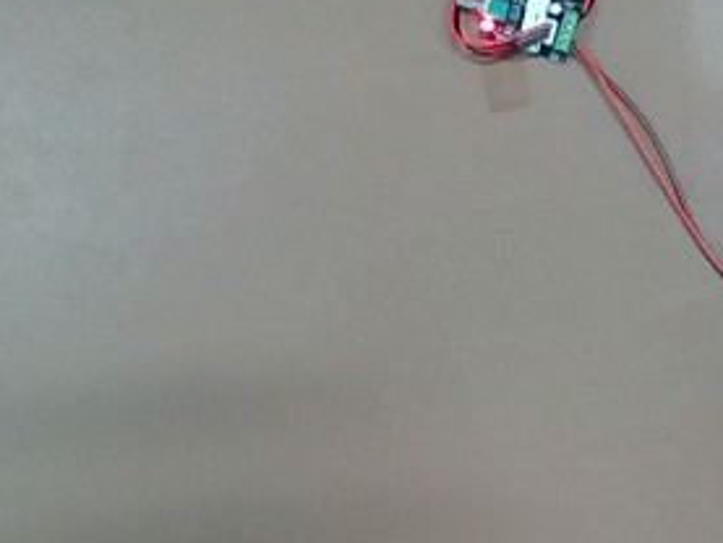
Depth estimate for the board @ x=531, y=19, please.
around 20.8 in
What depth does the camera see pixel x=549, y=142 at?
around 21.3 in
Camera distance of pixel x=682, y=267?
around 20.9 in
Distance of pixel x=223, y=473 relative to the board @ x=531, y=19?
around 11.9 in
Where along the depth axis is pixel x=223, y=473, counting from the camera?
around 23.1 in
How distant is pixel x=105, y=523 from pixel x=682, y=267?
around 14.0 in
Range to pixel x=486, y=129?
around 21.5 in
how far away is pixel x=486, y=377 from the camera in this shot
around 21.8 in
